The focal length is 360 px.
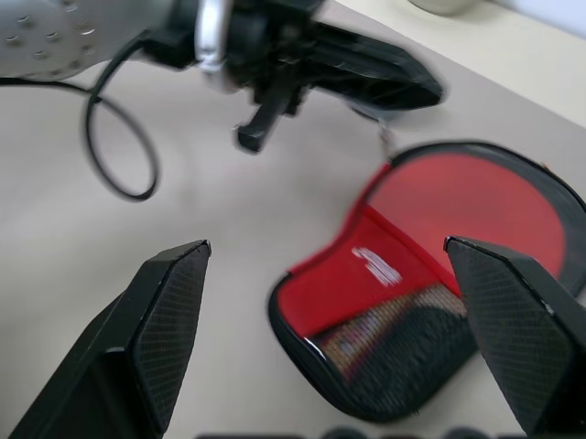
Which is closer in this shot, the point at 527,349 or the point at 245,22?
the point at 527,349

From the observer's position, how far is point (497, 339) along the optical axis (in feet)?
0.259

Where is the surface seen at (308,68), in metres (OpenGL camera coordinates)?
(0.011, 0.079, -0.187)

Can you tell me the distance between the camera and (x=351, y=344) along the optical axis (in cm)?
25.0

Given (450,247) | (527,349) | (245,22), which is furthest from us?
(245,22)

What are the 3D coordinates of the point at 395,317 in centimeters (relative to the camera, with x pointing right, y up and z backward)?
(7.8, -7.1, -26.1)

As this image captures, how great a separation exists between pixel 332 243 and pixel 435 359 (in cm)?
11.2

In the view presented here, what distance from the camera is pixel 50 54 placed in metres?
0.176

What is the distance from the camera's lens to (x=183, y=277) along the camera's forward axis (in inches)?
3.29

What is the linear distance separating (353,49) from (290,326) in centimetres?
18.0

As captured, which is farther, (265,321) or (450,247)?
(265,321)

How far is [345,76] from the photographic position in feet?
0.597

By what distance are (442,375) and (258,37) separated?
0.238 meters

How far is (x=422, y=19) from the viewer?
55.6 centimetres

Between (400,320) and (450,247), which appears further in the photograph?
(400,320)

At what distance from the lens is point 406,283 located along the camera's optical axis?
0.901 ft

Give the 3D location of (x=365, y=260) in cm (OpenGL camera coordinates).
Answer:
(6.1, -3.2, -28.4)

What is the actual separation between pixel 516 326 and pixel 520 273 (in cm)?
1.1

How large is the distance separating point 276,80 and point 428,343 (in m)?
0.203

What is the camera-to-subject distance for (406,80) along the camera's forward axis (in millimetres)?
171

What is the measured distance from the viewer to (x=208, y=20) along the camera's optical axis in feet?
0.533

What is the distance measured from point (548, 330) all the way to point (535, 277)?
12 mm

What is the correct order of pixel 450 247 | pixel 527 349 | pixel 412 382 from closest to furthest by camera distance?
pixel 527 349, pixel 450 247, pixel 412 382
